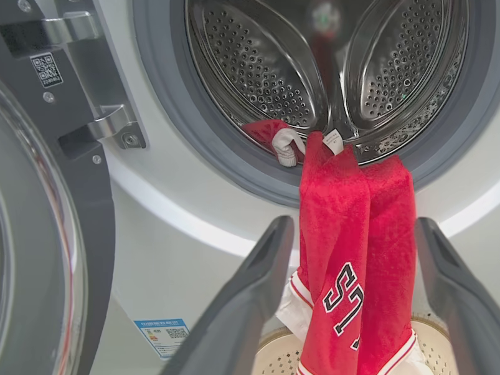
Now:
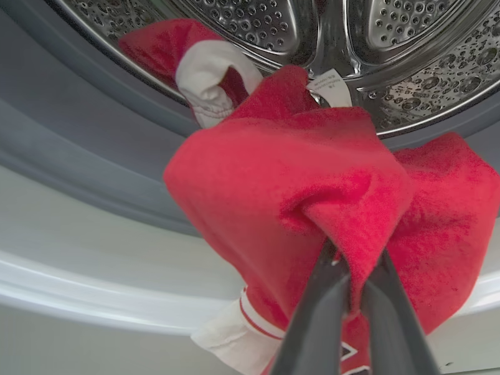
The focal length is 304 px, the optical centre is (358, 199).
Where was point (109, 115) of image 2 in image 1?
[252, 158]
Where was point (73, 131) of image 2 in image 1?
[244, 162]
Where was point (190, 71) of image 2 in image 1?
[278, 140]
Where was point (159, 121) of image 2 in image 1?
[266, 161]
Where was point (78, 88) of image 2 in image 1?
[241, 148]
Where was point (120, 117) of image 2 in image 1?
[255, 159]
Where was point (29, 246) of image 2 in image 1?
[208, 218]
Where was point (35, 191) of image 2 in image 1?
[222, 188]
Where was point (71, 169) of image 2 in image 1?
[242, 177]
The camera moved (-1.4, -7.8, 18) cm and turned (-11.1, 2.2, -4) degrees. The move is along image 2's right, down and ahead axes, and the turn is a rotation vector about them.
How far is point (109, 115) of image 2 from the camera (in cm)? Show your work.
Same point in image 1: (252, 158)
Lens distortion: too large to triangulate
Depth ~ 12.7 cm
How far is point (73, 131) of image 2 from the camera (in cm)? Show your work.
Same point in image 1: (244, 162)
Lens distortion: too large to triangulate
Depth ~ 11.1 cm
